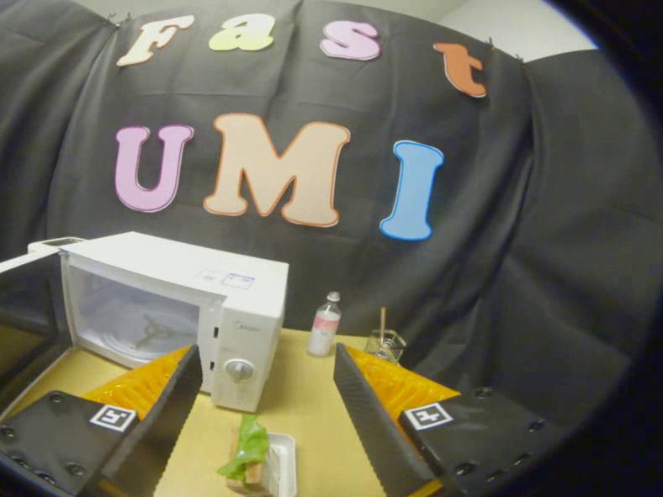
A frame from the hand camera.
### which one is more distant the spot at pixel (220, 428) or the spot at pixel (342, 66)
the spot at pixel (342, 66)

### Could you check if the spot at pixel (315, 426) is closer to the camera than 70 centimeters?
yes

### How far away from the viewer does the spot at pixel (140, 415) sit?
6.1 centimeters

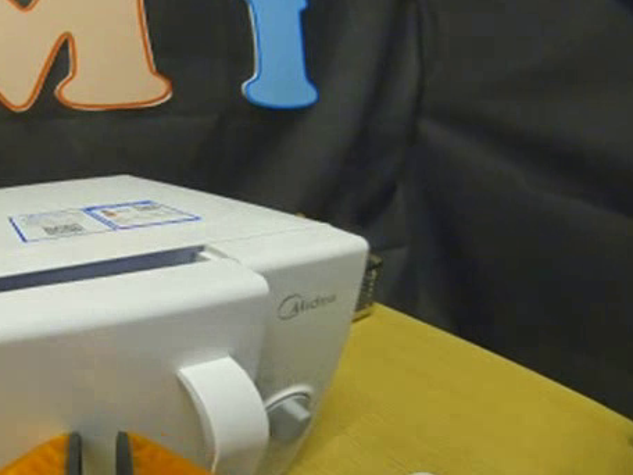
### which one is more distant the spot at pixel (186, 315) or the wooden table at (454, 422)
the wooden table at (454, 422)

### Could you check if the round white handle at (218, 414) is closer to the camera than 20 centimeters?
yes

### How far away from the viewer does the spot at pixel (211, 361) sit?
13.8 centimeters

